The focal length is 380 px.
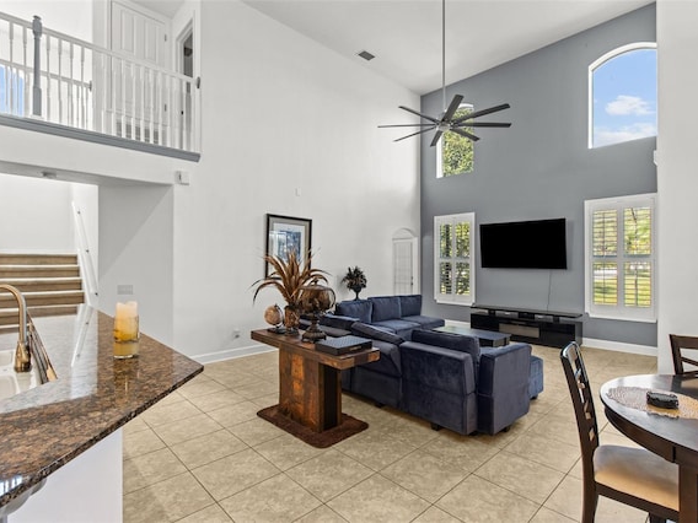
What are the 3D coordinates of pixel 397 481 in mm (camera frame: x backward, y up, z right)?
(-2452, -1427, 315)

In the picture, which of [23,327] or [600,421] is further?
[600,421]

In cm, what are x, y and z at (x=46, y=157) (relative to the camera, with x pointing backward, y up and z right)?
(-408, 109, -316)

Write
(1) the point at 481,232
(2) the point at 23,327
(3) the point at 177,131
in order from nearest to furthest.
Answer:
(2) the point at 23,327, (3) the point at 177,131, (1) the point at 481,232

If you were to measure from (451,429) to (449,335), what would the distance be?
2.42 feet

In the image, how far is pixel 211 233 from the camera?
5417 millimetres

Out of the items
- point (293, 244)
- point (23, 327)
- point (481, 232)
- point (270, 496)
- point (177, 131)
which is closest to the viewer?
point (23, 327)

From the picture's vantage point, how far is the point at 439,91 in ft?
28.0

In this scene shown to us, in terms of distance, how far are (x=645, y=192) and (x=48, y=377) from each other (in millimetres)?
7113

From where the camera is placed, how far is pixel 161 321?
16.9 feet

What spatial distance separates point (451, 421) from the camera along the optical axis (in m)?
3.01

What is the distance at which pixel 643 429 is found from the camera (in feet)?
4.59

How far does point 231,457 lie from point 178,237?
3204mm

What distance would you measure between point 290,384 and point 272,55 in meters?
5.20

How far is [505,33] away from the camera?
6.38m

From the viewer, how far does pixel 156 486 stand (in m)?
2.44

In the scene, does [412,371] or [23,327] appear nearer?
[23,327]

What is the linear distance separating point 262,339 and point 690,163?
4.00 m

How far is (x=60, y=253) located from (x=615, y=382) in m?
8.74

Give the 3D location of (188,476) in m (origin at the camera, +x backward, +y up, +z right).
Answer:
(-2.55, -1.42, -1.06)

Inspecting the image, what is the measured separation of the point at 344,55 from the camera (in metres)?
7.19

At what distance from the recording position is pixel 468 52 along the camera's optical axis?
274 inches
